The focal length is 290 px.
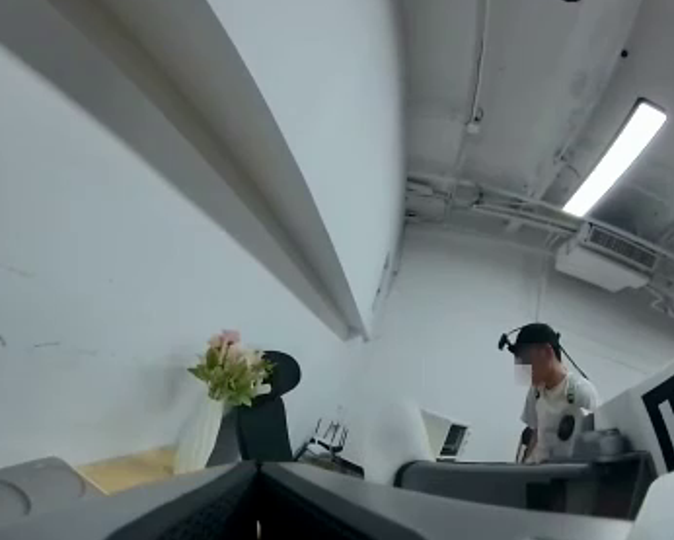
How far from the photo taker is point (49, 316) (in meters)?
0.30

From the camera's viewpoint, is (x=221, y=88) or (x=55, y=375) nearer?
(x=55, y=375)

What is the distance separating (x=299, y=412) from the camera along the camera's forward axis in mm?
1898

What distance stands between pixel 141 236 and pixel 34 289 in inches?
8.54

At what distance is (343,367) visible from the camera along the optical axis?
3.20 metres

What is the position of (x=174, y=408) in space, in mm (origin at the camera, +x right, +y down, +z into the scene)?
(-414, 357, 624)

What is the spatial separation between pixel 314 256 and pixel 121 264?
874 mm

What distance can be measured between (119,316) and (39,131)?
1.112 feet

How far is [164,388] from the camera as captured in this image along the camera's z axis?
1.902 ft

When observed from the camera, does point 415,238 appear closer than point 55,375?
No

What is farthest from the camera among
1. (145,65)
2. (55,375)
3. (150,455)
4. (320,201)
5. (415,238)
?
(415,238)

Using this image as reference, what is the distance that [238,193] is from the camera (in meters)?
0.76

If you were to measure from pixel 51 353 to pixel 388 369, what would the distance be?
11.971ft

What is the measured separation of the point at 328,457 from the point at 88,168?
8.497 ft

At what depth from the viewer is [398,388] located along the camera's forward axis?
3497 millimetres

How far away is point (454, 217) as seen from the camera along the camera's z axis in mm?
4128

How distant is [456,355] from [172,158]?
12.495ft

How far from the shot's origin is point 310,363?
185.9 centimetres

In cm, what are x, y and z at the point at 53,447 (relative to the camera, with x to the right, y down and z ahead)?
(-48.0, 29.8, 29.4)

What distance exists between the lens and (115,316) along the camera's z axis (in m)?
0.43

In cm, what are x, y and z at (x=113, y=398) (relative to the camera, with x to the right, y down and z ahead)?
(-43.5, 24.8, 43.2)

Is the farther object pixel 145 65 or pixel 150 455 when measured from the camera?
pixel 150 455

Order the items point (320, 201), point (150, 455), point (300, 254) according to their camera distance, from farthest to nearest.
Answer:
point (300, 254) → point (320, 201) → point (150, 455)
